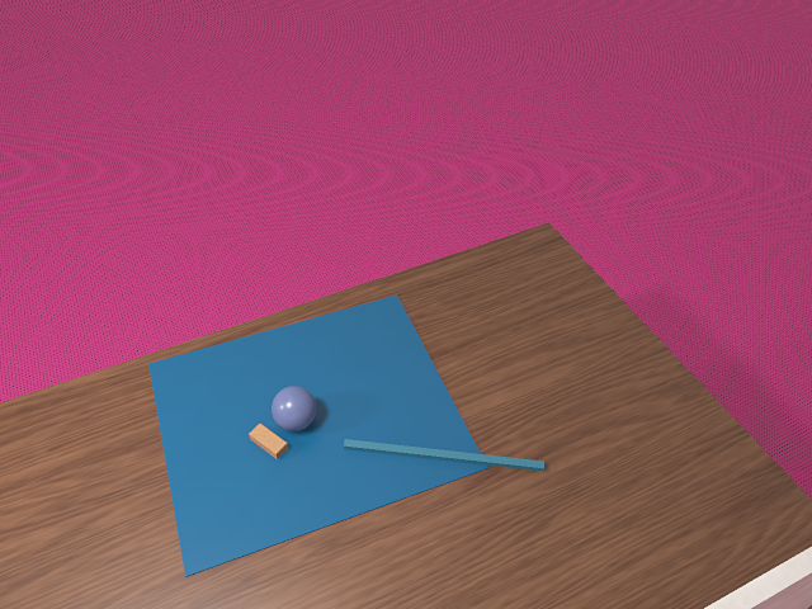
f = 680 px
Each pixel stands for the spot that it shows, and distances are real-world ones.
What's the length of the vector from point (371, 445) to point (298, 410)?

11.9 cm

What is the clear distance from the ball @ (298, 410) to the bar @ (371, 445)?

5.6 cm

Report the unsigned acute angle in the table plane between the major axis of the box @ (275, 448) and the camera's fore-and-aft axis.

53°

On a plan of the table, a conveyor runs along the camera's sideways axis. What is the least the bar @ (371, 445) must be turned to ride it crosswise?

84°

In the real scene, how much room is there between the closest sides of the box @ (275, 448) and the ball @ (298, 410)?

1.3 cm

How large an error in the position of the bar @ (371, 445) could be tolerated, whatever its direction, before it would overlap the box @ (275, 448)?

8.2 cm

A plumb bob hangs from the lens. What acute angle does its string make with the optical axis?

43°

